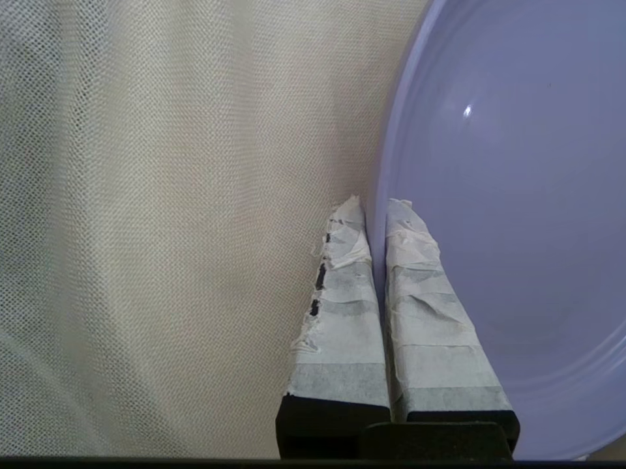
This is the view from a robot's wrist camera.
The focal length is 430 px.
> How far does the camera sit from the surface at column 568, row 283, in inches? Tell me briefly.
Depth: 7.1 inches.
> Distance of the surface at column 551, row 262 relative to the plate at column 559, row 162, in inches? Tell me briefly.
Just about 1.7 inches.
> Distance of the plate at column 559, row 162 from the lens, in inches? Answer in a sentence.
The camera is 6.5 inches from the plate at column 559, row 162.
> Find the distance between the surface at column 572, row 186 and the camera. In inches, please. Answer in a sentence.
It's 6.7 inches away.
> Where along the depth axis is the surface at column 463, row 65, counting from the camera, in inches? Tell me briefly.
Roughly 5.6 inches from the viewpoint.
